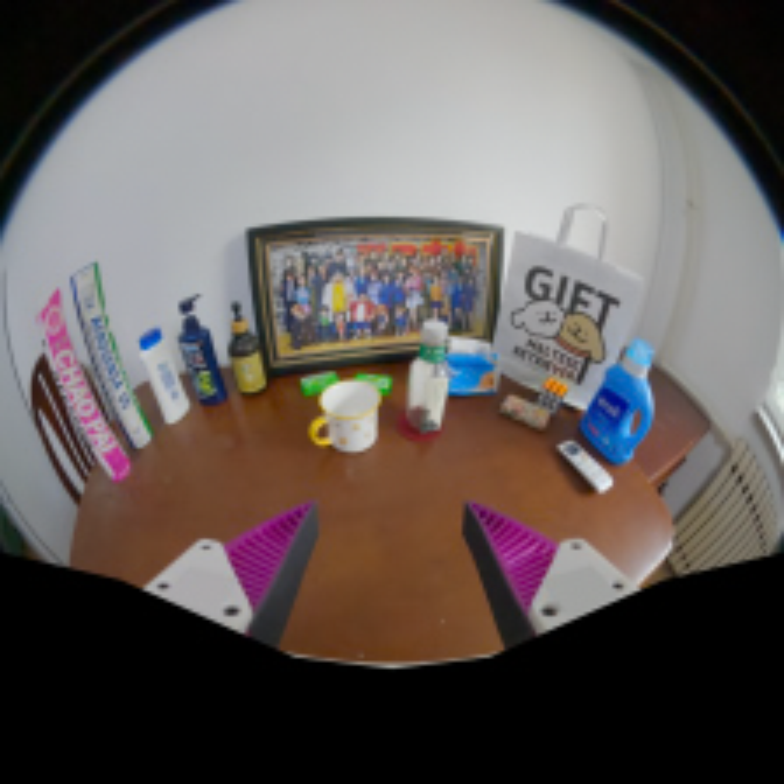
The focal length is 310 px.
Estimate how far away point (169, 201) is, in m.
0.435
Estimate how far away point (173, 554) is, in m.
0.306
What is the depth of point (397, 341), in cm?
73.2
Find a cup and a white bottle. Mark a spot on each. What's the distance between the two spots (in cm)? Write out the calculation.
Cup: pixel (362, 428), depth ≈ 47.9 cm
White bottle: pixel (166, 379), depth ≈ 48.5 cm
Difference across the image ≈ 41.4 cm
Depth difference = 48.5 - 47.9 = 0.6 cm
Total distance = √(difference across the image² + depth difference²) = √(41.4² + 0.6²) = 41.4 cm
